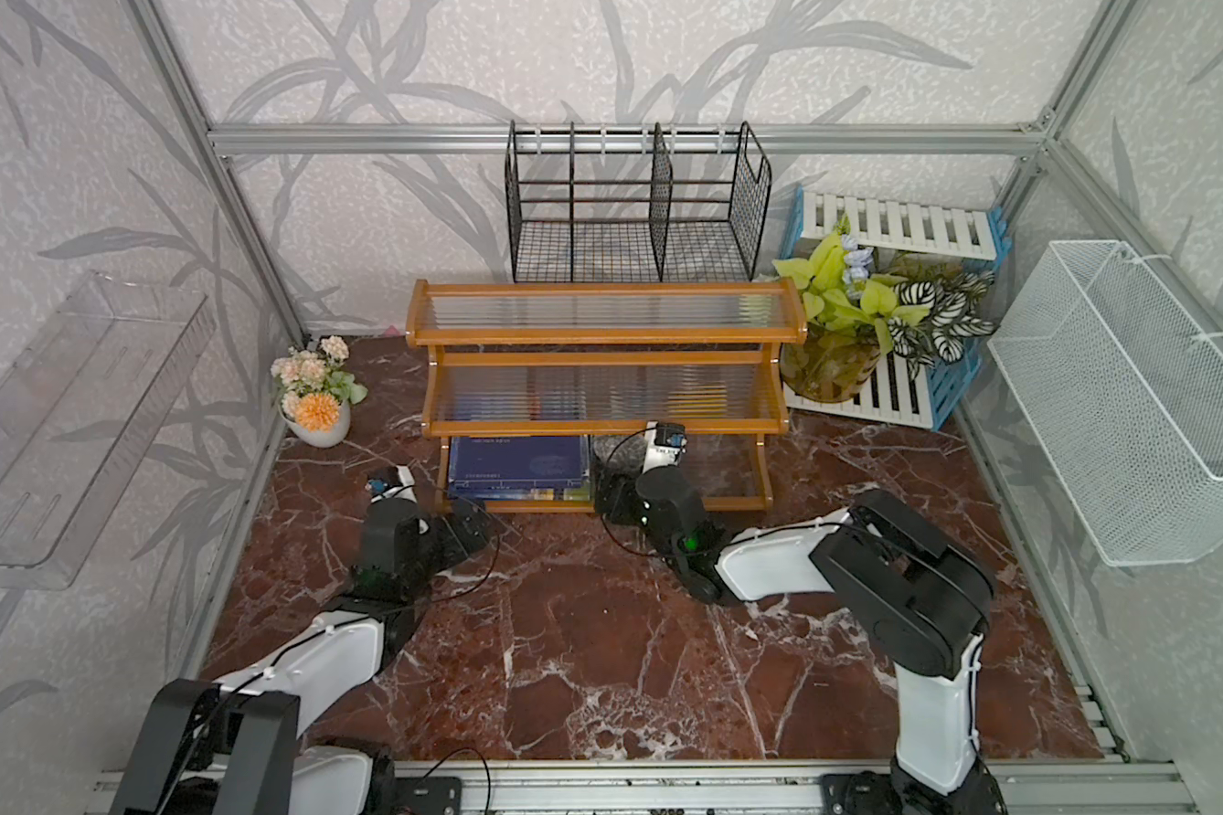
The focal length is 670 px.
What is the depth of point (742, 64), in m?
0.91
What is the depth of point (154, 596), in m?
0.88
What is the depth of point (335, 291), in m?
1.20
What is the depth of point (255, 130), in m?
0.95
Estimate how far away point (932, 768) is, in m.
0.62
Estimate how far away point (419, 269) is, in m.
1.17
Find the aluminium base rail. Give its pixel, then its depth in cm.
(1110, 804), 77.1 cm
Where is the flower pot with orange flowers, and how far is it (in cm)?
(316, 397), 99.7 cm
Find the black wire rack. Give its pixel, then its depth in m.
(587, 202), 1.071 m
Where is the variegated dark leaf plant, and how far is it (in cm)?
(950, 293), 91.3 cm
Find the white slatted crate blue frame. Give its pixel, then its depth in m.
(898, 235), 0.987 m
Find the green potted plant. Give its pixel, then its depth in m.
(837, 352), 1.073 m
